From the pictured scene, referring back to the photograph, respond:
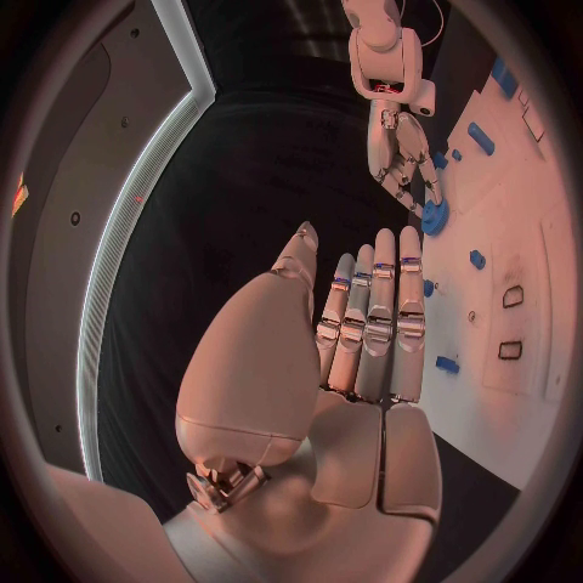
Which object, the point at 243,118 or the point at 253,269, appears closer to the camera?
the point at 253,269

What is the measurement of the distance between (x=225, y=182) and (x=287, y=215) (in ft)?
1.315

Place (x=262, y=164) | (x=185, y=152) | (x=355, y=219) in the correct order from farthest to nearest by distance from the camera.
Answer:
1. (x=185, y=152)
2. (x=262, y=164)
3. (x=355, y=219)

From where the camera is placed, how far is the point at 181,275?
670 mm

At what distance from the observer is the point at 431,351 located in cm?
17.2

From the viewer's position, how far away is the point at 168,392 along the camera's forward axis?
0.567 meters

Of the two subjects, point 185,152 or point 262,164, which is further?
point 185,152

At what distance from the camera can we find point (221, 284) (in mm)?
633

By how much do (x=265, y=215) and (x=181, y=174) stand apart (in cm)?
75.4

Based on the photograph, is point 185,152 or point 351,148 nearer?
point 351,148

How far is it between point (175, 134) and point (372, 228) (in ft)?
5.131

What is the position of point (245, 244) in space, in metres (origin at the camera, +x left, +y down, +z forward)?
(0.201, -0.156, 0.652)

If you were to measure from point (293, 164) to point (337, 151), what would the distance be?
0.744 ft

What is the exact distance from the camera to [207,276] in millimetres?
649

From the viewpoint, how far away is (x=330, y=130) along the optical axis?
2.365 feet

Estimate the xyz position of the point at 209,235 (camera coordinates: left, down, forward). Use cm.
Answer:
(39.6, -21.2, 68.9)

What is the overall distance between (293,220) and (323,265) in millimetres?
196

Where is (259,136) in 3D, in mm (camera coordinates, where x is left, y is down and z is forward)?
(206, -727, 786)

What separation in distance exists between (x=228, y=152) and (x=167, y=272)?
649 millimetres

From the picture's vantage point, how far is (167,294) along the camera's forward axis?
26.03 inches

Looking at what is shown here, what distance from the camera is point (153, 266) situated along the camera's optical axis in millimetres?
708

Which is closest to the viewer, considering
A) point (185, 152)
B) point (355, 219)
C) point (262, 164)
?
point (355, 219)

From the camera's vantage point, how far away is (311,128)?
74.2cm
